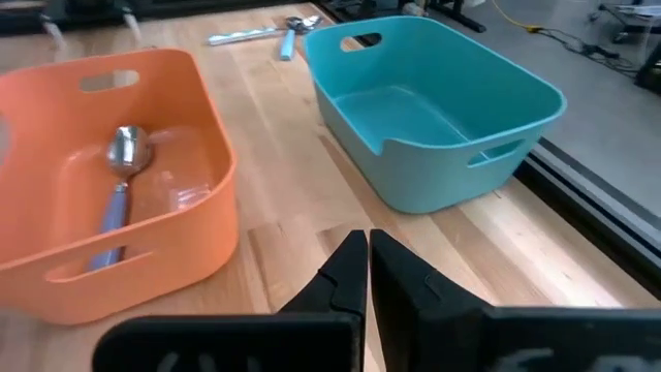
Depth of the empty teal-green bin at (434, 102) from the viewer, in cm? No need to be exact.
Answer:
36
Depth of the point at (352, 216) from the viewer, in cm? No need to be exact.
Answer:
26
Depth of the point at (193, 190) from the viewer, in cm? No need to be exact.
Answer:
27
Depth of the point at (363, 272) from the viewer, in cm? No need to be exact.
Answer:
7
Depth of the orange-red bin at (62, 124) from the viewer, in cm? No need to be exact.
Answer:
28
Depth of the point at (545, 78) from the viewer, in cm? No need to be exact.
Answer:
226
